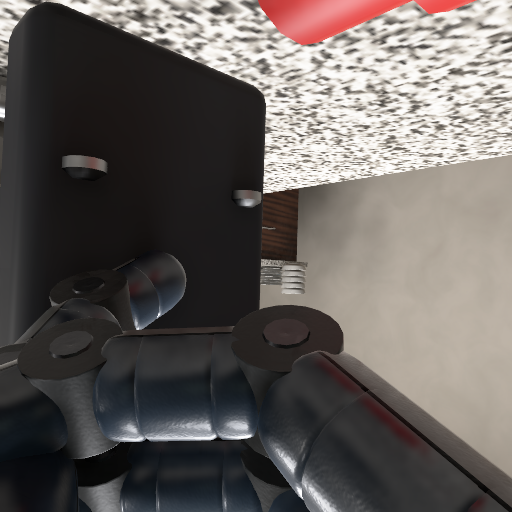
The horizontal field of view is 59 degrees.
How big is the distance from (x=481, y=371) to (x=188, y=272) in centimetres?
366.3

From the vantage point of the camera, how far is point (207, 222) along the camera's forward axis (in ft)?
0.513

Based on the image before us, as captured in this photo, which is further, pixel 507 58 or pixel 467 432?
pixel 467 432

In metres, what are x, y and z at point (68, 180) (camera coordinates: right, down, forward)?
(-0.051, -0.021, 0.124)

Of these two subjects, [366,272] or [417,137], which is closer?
[417,137]

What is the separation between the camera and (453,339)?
11.367 feet

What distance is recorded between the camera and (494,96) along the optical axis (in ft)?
0.999

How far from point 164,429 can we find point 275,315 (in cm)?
2.4

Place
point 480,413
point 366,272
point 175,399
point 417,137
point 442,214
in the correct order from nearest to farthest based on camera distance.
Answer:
point 175,399 < point 417,137 < point 480,413 < point 442,214 < point 366,272

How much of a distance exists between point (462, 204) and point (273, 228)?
4.776 feet

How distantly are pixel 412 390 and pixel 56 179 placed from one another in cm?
395.7

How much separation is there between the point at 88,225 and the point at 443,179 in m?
3.830

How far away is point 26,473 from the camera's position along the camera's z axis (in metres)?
0.063

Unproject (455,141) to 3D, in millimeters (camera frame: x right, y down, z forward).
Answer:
(178, -102, 404)

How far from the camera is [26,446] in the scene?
0.212 ft

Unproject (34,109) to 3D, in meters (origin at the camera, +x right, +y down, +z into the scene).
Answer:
(-0.059, -0.039, 0.121)

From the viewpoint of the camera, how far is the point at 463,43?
238 millimetres

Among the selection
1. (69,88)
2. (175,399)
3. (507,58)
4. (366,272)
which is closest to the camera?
(175,399)

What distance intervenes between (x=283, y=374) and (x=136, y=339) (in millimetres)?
24

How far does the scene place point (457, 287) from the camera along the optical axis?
3464 mm

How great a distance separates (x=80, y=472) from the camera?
7.8cm

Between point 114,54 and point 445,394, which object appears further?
point 445,394

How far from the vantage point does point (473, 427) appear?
332.5 cm
